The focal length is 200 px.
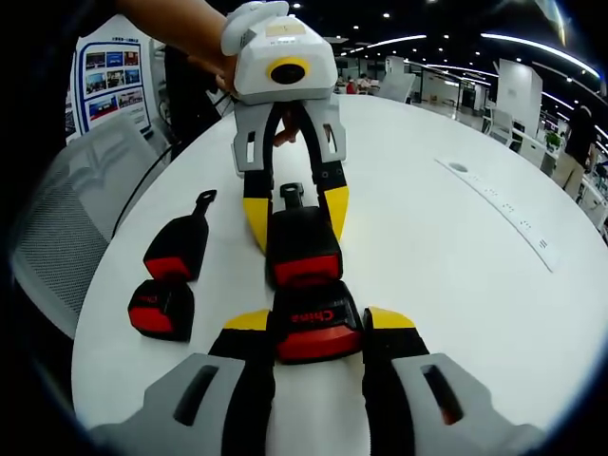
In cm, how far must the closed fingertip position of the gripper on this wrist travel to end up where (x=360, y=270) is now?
5.1

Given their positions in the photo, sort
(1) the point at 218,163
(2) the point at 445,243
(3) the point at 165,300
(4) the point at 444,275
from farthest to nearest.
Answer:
(1) the point at 218,163 > (2) the point at 445,243 > (4) the point at 444,275 > (3) the point at 165,300

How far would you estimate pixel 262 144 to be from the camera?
0.150m

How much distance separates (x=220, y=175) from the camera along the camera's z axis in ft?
1.020

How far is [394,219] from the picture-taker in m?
0.197

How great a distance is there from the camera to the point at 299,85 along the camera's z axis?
0.107m

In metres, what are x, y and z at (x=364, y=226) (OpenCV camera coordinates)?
(0.053, 0.002, 0.192)

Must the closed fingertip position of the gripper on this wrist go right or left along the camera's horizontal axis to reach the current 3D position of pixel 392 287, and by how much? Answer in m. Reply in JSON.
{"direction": "right", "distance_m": 0.058}

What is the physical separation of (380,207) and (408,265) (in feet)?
0.270

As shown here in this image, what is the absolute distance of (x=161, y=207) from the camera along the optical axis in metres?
0.251

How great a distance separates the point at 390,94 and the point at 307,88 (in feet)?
5.451

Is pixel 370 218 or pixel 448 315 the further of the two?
pixel 370 218

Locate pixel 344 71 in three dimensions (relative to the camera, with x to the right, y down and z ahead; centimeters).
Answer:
(104.2, -469.3, 483.1)

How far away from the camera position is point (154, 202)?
10.52 inches

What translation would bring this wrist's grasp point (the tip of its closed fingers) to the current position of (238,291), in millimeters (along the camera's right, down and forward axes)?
(-59, -10, 17)

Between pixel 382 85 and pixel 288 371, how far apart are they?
2.041 metres

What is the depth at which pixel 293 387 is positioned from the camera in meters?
0.088

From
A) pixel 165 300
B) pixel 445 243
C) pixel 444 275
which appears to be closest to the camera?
pixel 165 300

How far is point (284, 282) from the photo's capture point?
131 millimetres

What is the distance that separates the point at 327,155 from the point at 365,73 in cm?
659.6

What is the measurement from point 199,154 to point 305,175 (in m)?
0.337

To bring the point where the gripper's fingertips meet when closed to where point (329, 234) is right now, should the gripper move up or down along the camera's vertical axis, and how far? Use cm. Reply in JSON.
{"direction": "up", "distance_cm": 5.5}

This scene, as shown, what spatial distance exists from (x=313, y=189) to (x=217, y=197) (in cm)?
13.2

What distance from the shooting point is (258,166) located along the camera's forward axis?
0.153 m

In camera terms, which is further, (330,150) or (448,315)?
(330,150)

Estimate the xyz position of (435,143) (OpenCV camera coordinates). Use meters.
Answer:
(0.314, -0.201, 0.405)

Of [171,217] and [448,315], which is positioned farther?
[171,217]
